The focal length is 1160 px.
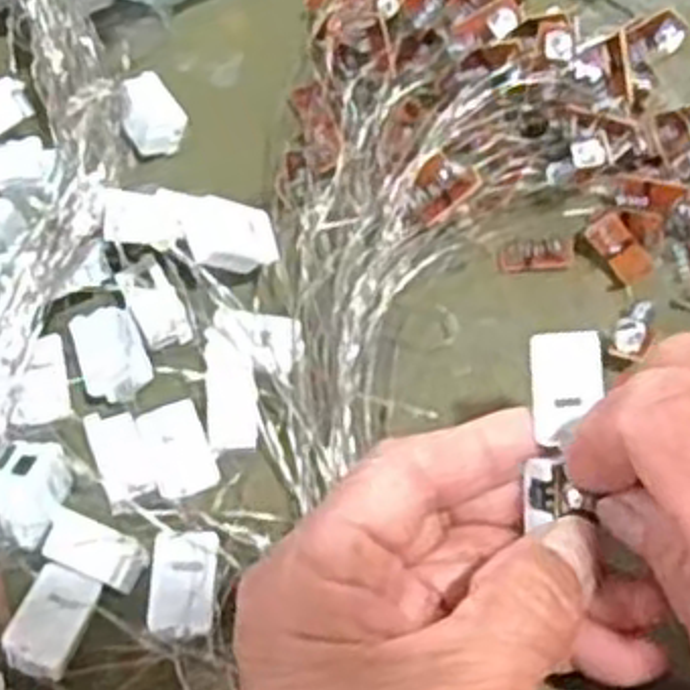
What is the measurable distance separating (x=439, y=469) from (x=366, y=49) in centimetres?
15.8

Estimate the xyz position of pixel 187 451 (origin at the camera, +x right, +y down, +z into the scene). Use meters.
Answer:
(-0.044, 0.030, 0.329)

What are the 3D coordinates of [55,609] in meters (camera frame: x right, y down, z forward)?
(-0.076, 0.069, 0.306)

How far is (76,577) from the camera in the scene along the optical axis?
1.026 ft

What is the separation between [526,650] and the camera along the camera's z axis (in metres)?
0.253

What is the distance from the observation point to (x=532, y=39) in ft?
1.189

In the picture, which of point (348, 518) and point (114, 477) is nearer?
point (348, 518)

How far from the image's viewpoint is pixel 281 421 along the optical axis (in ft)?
1.090

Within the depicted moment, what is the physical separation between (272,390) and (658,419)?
0.418 ft

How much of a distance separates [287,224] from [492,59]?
3.30 inches

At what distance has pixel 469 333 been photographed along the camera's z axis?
14.07 inches

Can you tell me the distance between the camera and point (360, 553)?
0.262 metres

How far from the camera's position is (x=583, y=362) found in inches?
11.26

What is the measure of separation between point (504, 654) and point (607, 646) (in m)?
0.039

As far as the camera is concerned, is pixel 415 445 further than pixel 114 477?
No

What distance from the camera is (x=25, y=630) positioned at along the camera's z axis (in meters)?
0.301

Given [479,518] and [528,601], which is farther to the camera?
[479,518]

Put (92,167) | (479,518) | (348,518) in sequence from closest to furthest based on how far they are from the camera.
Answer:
(348,518), (479,518), (92,167)

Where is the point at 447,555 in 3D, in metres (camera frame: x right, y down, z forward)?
(0.025, 0.052, 0.294)

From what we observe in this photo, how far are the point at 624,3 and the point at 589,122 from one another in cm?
9.1

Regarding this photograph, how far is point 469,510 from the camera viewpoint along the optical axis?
11.74 inches

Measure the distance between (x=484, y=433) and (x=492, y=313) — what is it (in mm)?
84

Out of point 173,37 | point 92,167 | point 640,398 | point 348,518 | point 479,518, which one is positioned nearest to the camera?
point 640,398
